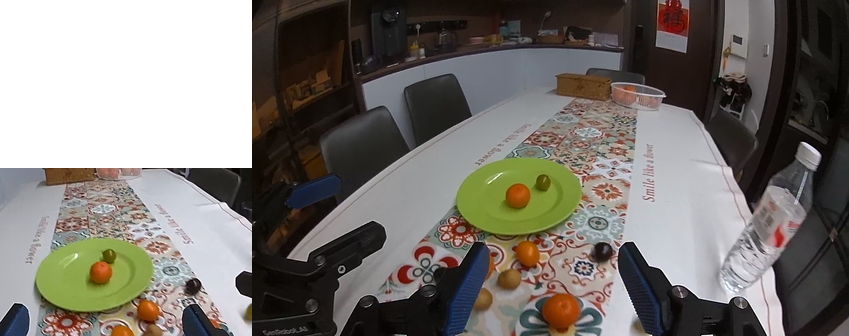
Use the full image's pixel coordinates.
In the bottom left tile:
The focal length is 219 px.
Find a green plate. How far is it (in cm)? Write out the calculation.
Position in the image: (69, 290)
Edges: (35, 287), (152, 264)
Size in the image = √((152 - 35)² + (287 - 264)²) = 119 px
Actual size ≈ 21.8 cm
Depth = focal length · actual size / size in the image = 219 · 21.8 / 119 = 40.1 cm
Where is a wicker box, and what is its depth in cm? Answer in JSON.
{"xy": [69, 172], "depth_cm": 105.9}
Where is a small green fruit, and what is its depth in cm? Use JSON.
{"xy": [109, 255], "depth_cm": 43.6}
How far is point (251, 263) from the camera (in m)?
0.40
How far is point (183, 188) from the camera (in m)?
0.90
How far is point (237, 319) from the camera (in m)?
0.29
